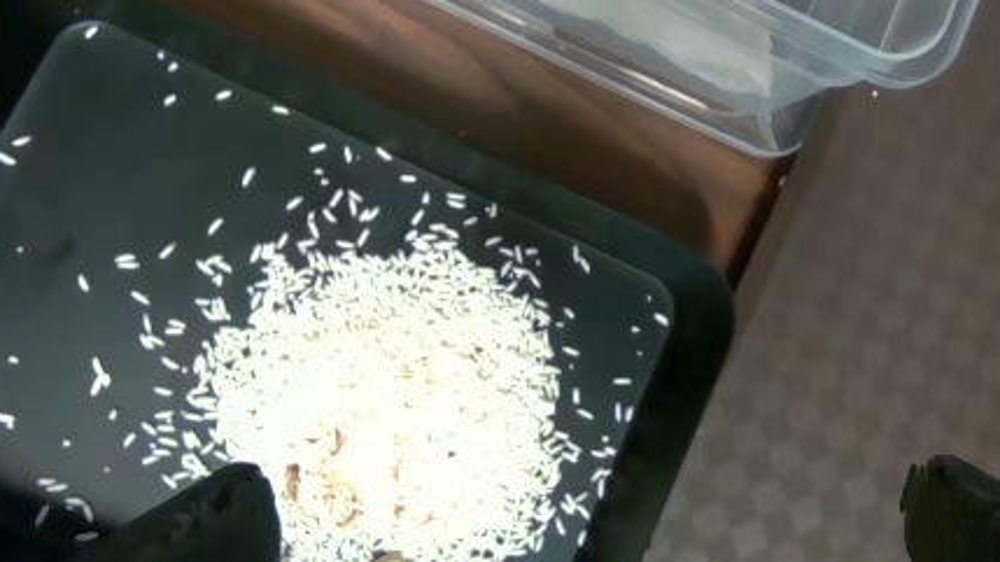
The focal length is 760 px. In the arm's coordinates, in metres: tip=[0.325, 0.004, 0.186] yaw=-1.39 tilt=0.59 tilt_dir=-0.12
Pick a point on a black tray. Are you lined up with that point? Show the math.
Black tray: at (38, 29)
Going straight down, the gripper lands at: (480, 375)
Gap right in the image ~ -0.157 m
Gap up in the image ~ 0.119 m
Image right, in the arm's axes = (cos(yaw), sin(yaw)) = (cos(-1.39), sin(-1.39)) = (0.180, -0.984)
Image up, in the arm's axes = (-sin(yaw), cos(yaw)) = (0.984, 0.180)
Move = gap right * image right + gap up * image up = -0.157 * (0.180, -0.984) + 0.119 * (0.984, 0.180) = (0.089, 0.176) m
New position = tip + move = (0.325, 0.004) + (0.089, 0.176) = (0.414, 0.180) m
Length of the move = sqrt(0.089**2 + 0.176**2) = 0.197 m
Lined up (within 0.02 m)? 0.197 >= 0.02, so no
